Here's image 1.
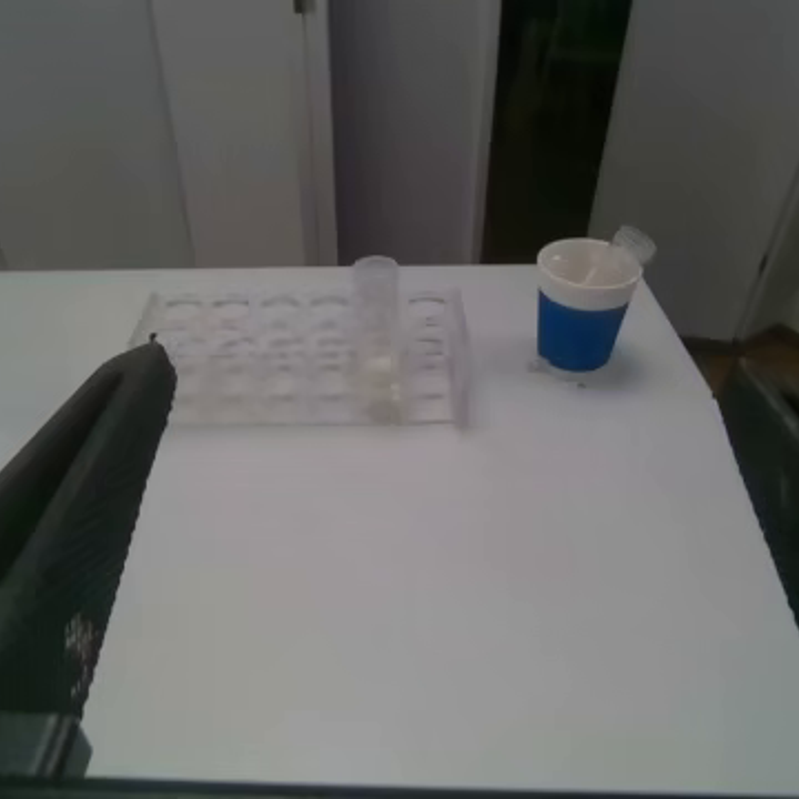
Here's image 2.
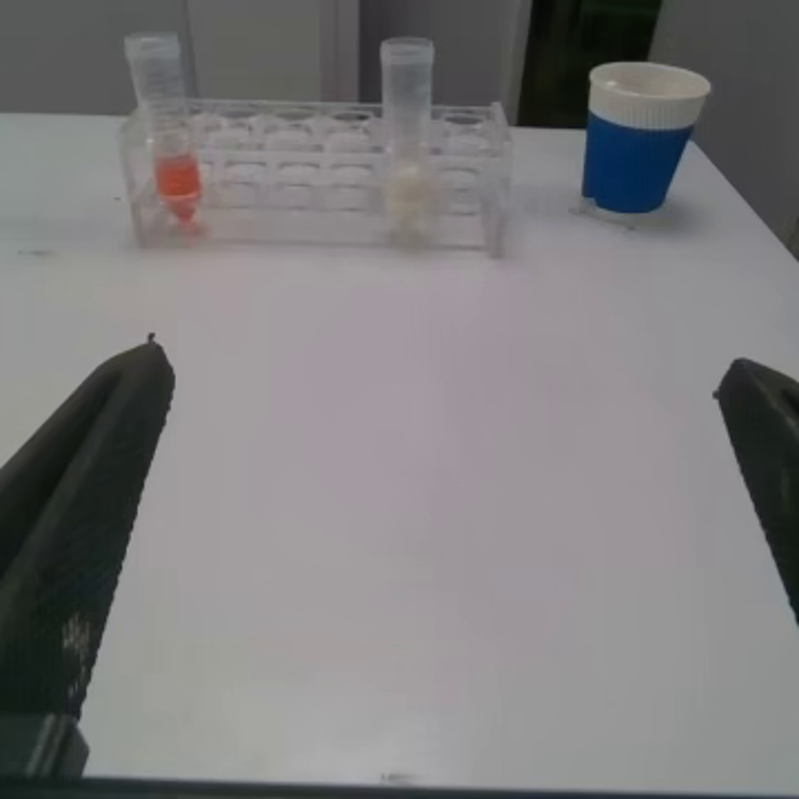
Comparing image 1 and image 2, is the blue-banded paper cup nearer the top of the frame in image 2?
Yes.
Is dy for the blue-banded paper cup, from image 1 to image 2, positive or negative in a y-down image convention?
Negative.
